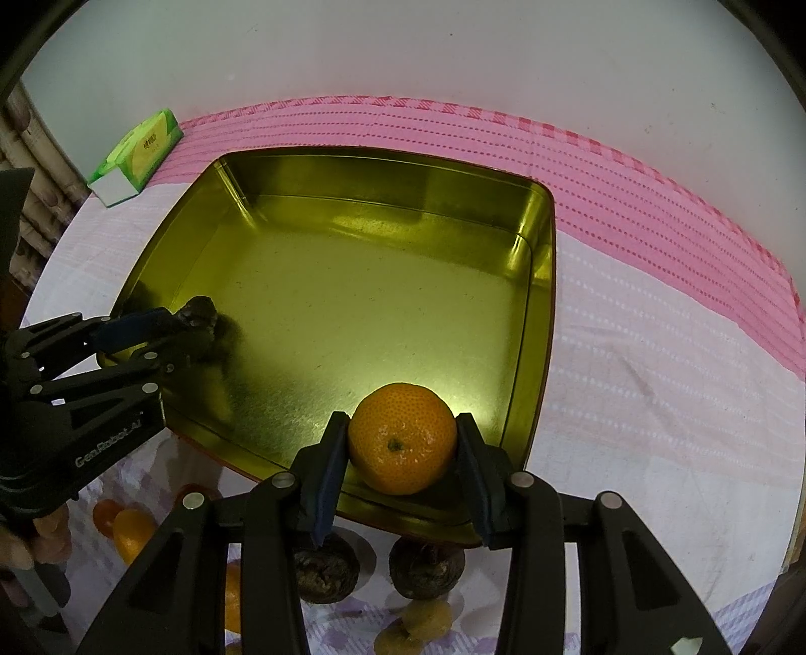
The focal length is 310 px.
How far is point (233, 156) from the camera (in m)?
0.173
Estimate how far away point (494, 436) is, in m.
0.143
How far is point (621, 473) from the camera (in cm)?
12.9
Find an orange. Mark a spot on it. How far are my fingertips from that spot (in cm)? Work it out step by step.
Where the fingertips would meet: pixel (403, 428), depth ≈ 12.9 cm
Orange: pixel (401, 433), depth ≈ 9.7 cm
Ahead = object depth - fingertip depth = 9.7 - 12.9 = -3.2 cm
Right of the fingertips ≈ -0.1 cm
Down from the fingertips ≈ -0.8 cm
Distance = sqrt(ahead^2 + right^2 + down^2) = sqrt((-3.2)^2 + (-0.1)^2 + (-0.8)^2) = 3.3 cm
